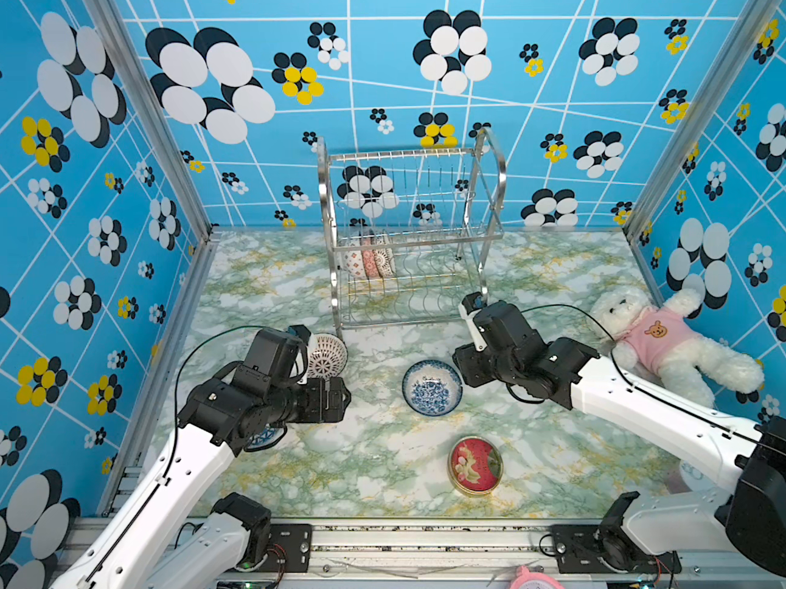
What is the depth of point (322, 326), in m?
1.031
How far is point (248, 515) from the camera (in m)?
0.660
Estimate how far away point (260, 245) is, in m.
1.199
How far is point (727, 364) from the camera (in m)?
0.816
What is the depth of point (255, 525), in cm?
64.7
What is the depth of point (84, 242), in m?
0.805
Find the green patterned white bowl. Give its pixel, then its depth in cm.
(353, 258), 98.8 cm
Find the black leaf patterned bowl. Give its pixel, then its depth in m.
(372, 270), 1.002 m
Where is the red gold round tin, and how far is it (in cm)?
(476, 465), 80.5 cm
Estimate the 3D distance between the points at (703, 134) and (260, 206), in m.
1.079
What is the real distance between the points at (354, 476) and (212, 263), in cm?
65.2
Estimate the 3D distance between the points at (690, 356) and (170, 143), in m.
1.204
